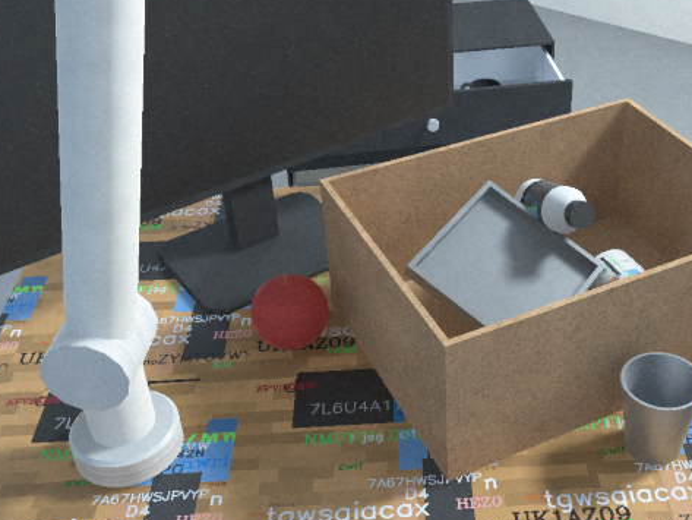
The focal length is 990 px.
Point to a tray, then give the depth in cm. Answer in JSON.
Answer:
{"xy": [501, 261], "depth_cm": 105.5}

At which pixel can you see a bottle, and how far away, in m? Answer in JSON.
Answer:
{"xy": [556, 205], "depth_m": 1.035}

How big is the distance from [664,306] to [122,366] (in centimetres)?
50.1

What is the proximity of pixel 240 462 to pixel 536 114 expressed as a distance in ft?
4.398

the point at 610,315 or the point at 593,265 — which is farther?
the point at 593,265

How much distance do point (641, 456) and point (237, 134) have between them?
22.36 inches

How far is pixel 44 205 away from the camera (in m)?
1.068

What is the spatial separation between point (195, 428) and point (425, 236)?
0.338m

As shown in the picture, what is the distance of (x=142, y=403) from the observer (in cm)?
96.0

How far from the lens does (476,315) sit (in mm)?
1001

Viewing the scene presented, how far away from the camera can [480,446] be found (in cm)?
93.1

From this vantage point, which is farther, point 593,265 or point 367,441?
point 593,265

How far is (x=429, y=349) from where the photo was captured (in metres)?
0.881

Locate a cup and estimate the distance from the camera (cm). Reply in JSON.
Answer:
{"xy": [660, 388], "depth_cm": 94.7}

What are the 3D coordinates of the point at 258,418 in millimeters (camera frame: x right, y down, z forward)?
(-87, 160, 1031)

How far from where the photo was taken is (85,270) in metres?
0.842

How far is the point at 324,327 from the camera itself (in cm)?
109.2

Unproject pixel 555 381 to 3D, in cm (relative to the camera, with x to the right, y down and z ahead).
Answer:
(19.7, 11.5, 92.4)

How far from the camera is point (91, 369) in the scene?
892 mm
